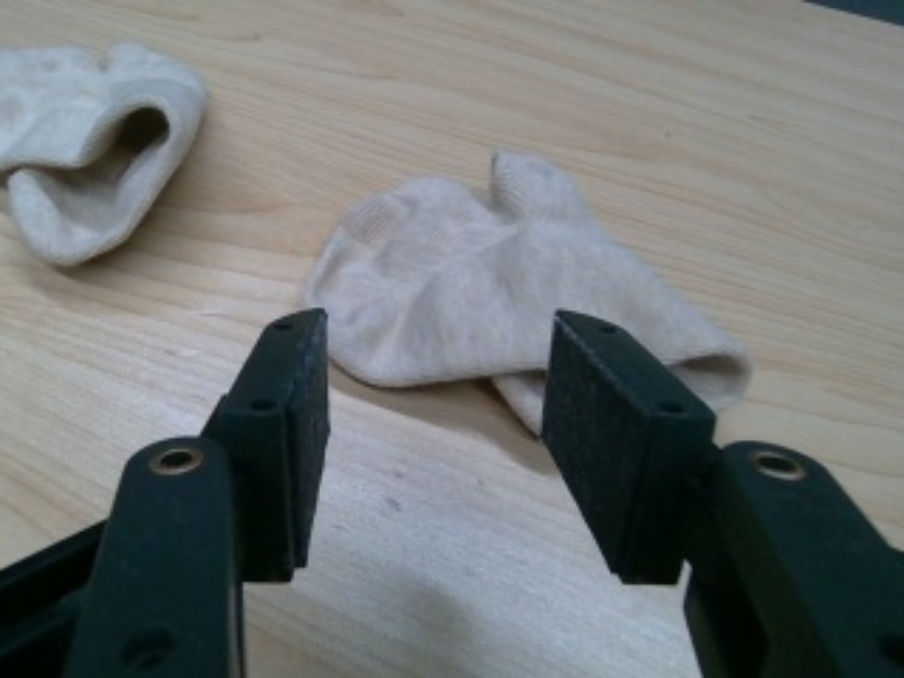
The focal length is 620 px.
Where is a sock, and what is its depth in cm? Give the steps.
Location: (450, 269)
Edge pixels: (333, 235), (745, 355)
Size in the image = √((745 - 333)² + (355 - 235)²) = 429 px
Actual size ≈ 12.0 cm
Depth = focal length · actual size / size in the image = 620 · 12.0 / 429 = 17.3 cm
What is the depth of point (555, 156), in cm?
24.1
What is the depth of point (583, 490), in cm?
8.9
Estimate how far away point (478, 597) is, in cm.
13.2
